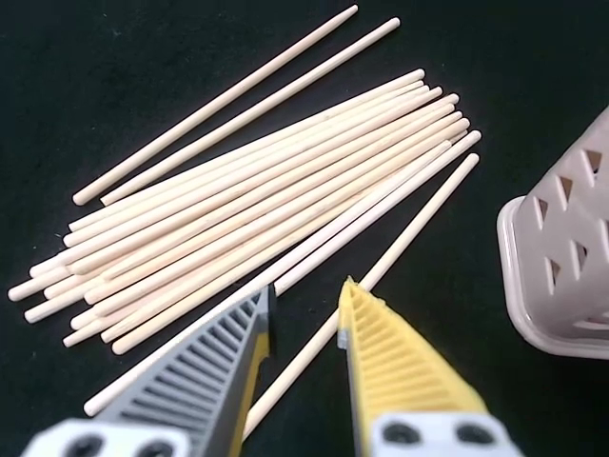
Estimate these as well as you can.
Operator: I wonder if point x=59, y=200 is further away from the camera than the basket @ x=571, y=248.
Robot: Yes
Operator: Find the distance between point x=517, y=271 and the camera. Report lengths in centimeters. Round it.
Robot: 18
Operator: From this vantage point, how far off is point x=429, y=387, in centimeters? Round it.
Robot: 9
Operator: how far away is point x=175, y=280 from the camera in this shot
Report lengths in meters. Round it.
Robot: 0.18
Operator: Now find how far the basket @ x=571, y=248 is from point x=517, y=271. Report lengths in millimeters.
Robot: 37
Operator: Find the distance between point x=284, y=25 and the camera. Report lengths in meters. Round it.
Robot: 0.25
